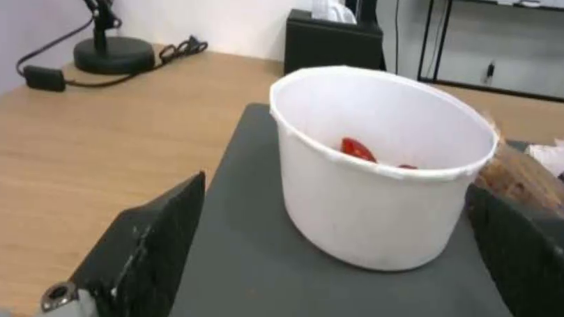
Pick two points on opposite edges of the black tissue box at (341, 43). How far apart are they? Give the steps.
Real size ≈ 19.5 cm
Edges: (286, 41), (381, 45)
Size in pixels = √((381 − 286)² + (45 − 41)²) = 95 px
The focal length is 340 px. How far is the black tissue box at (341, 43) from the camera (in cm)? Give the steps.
Distance from the camera = focal length × real size ÷ size in pixels = 340 × 19.5 ÷ 95 = 69.8 cm
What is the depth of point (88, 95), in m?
0.549
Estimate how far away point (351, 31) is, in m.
0.685
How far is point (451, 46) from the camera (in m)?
2.998
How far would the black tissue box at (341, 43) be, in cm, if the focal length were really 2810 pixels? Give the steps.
Distance from the camera = focal length × real size ÷ size in pixels = 2810 × 19.5 ÷ 95 = 576.8 cm
